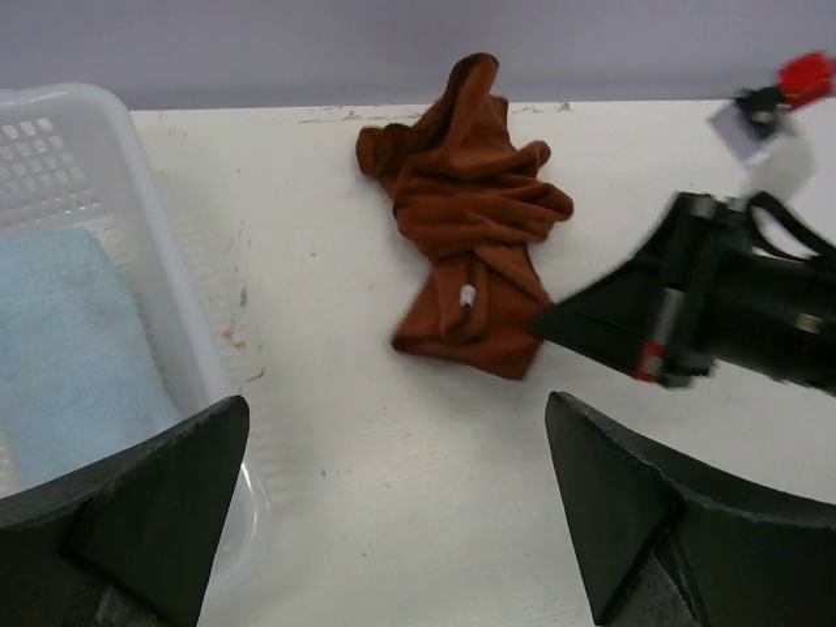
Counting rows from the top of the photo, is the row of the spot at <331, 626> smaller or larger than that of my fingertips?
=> larger
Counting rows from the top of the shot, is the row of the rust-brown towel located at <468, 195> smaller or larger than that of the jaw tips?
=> smaller
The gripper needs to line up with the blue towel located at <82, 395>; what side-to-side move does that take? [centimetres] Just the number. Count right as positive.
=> -19.4
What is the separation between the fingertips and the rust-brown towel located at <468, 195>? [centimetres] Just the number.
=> 31.7
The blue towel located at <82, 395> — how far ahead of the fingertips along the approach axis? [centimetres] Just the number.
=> 8.5
